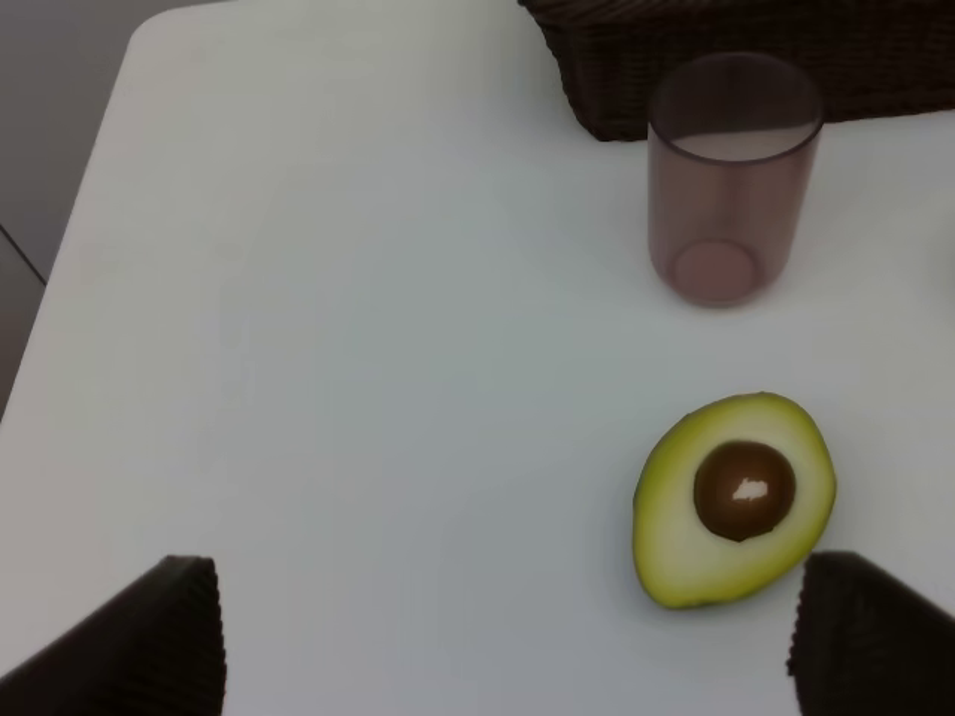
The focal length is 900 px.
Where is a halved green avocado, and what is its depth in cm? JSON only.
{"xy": [734, 501], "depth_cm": 28.9}
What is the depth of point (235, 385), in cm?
39.0
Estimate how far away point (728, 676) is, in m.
0.30
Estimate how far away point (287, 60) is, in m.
0.51
